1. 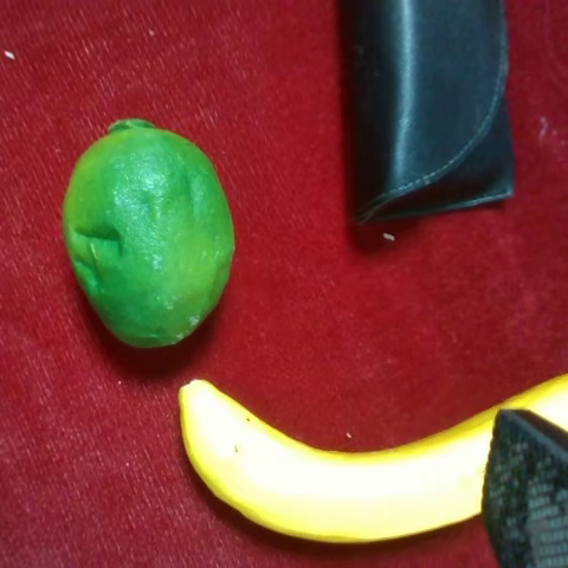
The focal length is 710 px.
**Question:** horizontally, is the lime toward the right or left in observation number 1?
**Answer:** Left

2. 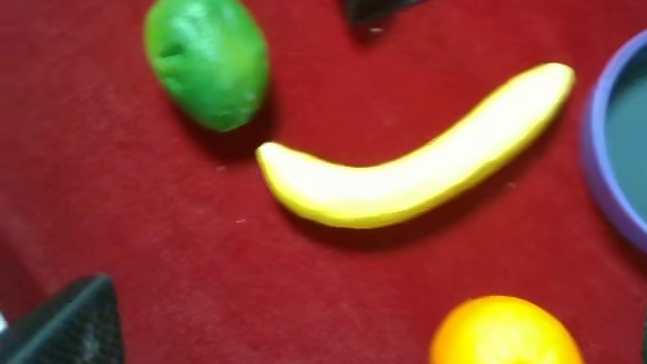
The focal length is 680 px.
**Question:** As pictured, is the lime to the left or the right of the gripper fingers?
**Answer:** Left

